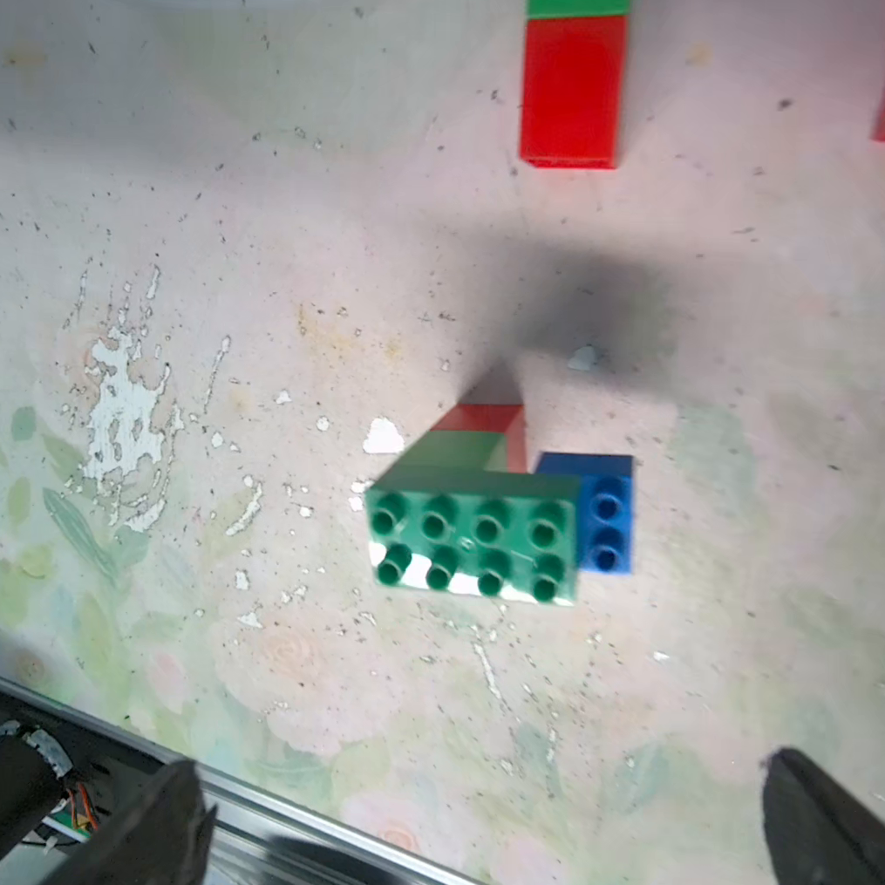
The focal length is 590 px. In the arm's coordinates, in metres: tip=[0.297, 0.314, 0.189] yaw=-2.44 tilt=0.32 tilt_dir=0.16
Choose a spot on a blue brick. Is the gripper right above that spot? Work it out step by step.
Blue brick: pixel (604, 495)
Where the gripper would land: (548, 552)
Gap right in the picture ≈ 0.013 m
Gap up in the picture ≈ 0.010 m
Picture right, in the arm's axes = (cos(yaw), sin(yaw)) = (cos(-2.44), sin(-2.44)) = (-0.764, -0.645)
Picture up, in the arm's axes = (-sin(yaw), cos(yaw)) = (0.645, -0.764)
Move = gap right × picture right + gap up × picture up = 0.013 × (-0.764, -0.645) + 0.010 × (0.645, -0.764) = (-0.003, -0.016) m
Target = tip + move = (0.297, 0.314) + (-0.003, -0.016) = (0.294, 0.298) m
Length of the move = √((-0.003)² + (-0.016)²) = 0.016 m
Lined up (within 0.02 m)? 0.016 < 0.02, so yes
